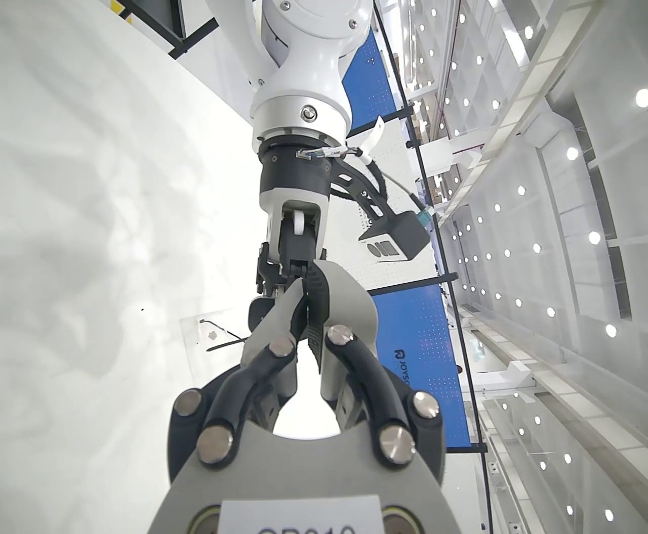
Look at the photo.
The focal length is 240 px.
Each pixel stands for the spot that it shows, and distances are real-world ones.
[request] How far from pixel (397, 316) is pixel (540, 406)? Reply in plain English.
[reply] The distance separating pixel (540, 406) and pixel (397, 316) is roughly 5.38 m.
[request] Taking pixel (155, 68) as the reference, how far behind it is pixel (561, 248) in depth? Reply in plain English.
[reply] From the camera, pixel (561, 248) is more distant than pixel (155, 68) by 4.11 m.
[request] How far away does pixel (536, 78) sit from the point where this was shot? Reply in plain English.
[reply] The range from the camera to pixel (536, 78) is 3.12 m.
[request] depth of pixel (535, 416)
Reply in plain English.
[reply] The z-distance from the camera to pixel (535, 416) is 4.89 m.
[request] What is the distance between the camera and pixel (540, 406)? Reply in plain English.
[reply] The range from the camera to pixel (540, 406) is 4.70 m.
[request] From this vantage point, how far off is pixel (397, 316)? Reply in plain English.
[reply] Pixel (397, 316) sits 1.86 m from the camera.
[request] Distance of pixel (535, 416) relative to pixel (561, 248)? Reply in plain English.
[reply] In the real scene, pixel (561, 248) and pixel (535, 416) are separated by 3.50 m, point to point.
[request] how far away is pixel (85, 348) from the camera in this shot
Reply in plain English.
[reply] The photo places pixel (85, 348) at a depth of 0.19 m.
